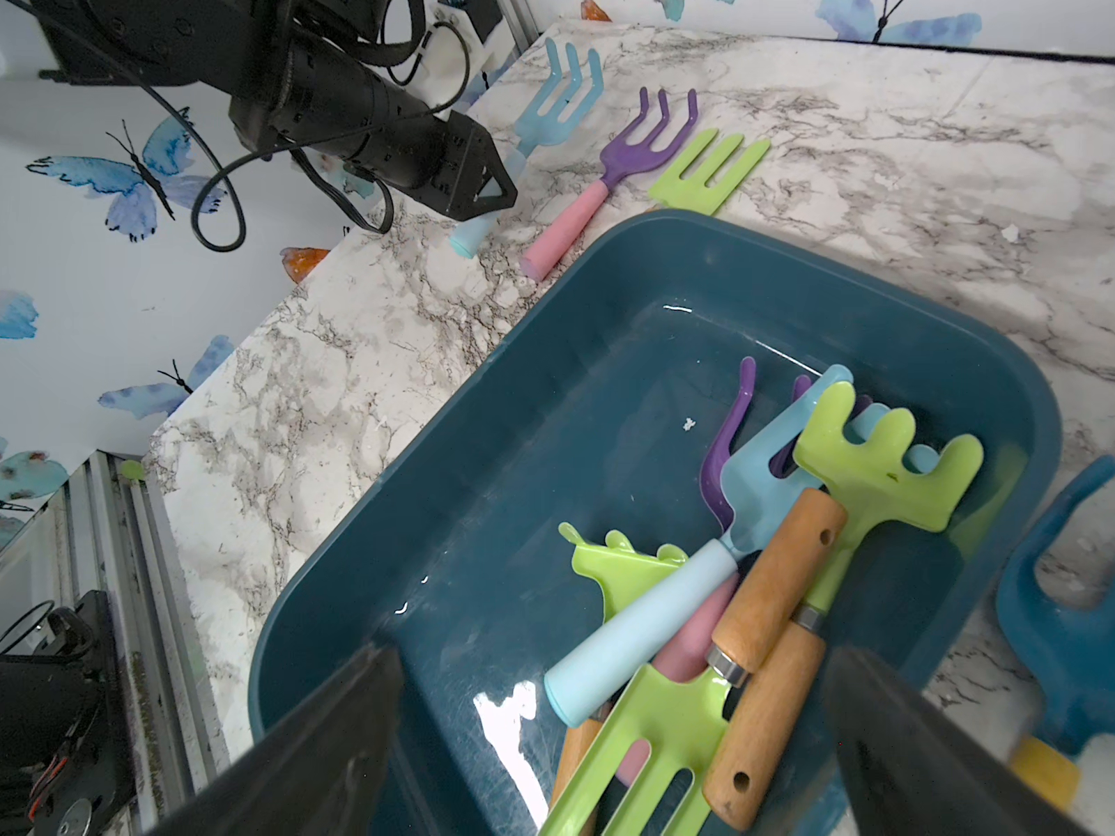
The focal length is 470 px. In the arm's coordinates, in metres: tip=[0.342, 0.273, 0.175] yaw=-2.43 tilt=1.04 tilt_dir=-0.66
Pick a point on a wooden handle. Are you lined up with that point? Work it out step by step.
Wooden handle: pixel (770, 706)
Going straight down, the gripper lands at: (699, 701)
Gap right in the image ≈ 0.028 m
Gap up in the image ≈ -0.001 m
Image right, in the arm's axes = (cos(yaw), sin(yaw)) = (cos(-2.43), sin(-2.43)) = (-0.757, -0.653)
Image up, in the arm's axes = (-sin(yaw), cos(yaw)) = (0.653, -0.757)
Move = gap right · image right + gap up · image up = 0.028 · (-0.757, -0.653) + (-0.001) · (0.653, -0.757) = (-0.022, -0.018) m
New position = tip + move = (0.342, 0.273) + (-0.022, -0.018) = (0.320, 0.255) m
Distance to move = √((-0.022)² + (-0.018)²) = 0.028 m
Lined up (within 0.02 m)? 0.028 ≥ 0.02, so no
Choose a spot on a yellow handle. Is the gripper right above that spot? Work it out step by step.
Yellow handle: pixel (1039, 764)
Going straight down, the gripper lands at: (699, 701)
Gap right in the image ≈ 0.120 m
Gap up in the image ≈ -0.018 m
Image right, in the arm's axes = (cos(yaw), sin(yaw)) = (cos(-2.43), sin(-2.43)) = (-0.757, -0.653)
Image up, in the arm's axes = (-sin(yaw), cos(yaw)) = (0.653, -0.757)
Move = gap right · image right + gap up · image up = 0.120 · (-0.757, -0.653) + (-0.018) · (0.653, -0.757) = (-0.103, -0.065) m
New position = tip + move = (0.342, 0.273) + (-0.103, -0.065) = (0.239, 0.208) m
Distance to move = √((-0.103)² + (-0.065)²) = 0.122 m
Lined up (within 0.02 m)? 0.122 ≥ 0.02, so no
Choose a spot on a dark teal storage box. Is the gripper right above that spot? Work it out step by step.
Dark teal storage box: pixel (440, 573)
Going straight down, the gripper lands at: (699, 701)
Gap right in the image ≈ -0.166 m
Gap up in the image ≈ 0.069 m
Image right, in the arm's axes = (cos(yaw), sin(yaw)) = (cos(-2.43), sin(-2.43)) = (-0.757, -0.653)
Image up, in the arm's axes = (-sin(yaw), cos(yaw)) = (0.653, -0.757)
Move = gap right · image right + gap up · image up = -0.166 · (-0.757, -0.653) + 0.069 · (0.653, -0.757) = (0.171, 0.056) m
New position = tip + move = (0.342, 0.273) + (0.171, 0.056) = (0.513, 0.329) m
Distance to move = √(0.171² + 0.056²) = 0.180 m
Lined up (within 0.02 m)? 0.180 ≥ 0.02, so no
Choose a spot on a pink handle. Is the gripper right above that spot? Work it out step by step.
Pink handle: pixel (556, 239)
Going straight down, the gripper lands at: (699, 701)
Gap right in the image ≈ -0.090 m
Gap up in the image ≈ 0.319 m
Image right, in the arm's axes = (cos(yaw), sin(yaw)) = (cos(-2.43), sin(-2.43)) = (-0.757, -0.653)
Image up, in the arm's axes = (-sin(yaw), cos(yaw)) = (0.653, -0.757)
Move = gap right · image right + gap up · image up = -0.090 · (-0.757, -0.653) + 0.319 · (0.653, -0.757) = (0.276, -0.183) m
New position = tip + move = (0.342, 0.273) + (0.276, -0.183) = (0.618, 0.090) m
Distance to move = √(0.276² + (-0.183)²) = 0.331 m
Lined up (within 0.02 m)? 0.331 ≥ 0.02, so no
